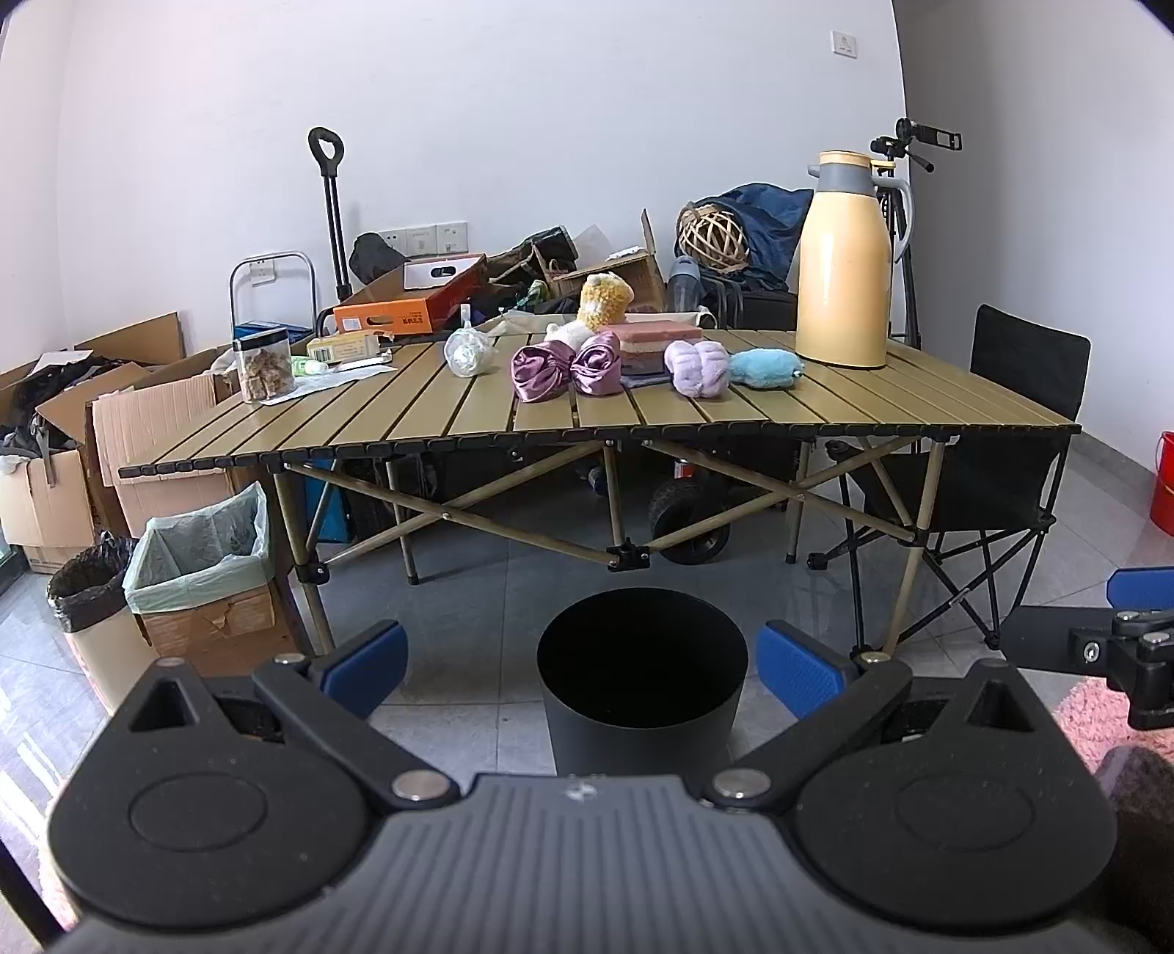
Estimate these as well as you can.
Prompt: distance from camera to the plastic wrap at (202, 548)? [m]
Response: 0.719 m

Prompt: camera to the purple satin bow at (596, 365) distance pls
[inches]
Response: 21.7 in

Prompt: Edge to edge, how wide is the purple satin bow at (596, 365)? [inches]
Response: 2.0 in

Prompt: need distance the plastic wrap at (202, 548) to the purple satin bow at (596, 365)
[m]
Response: 0.684 m

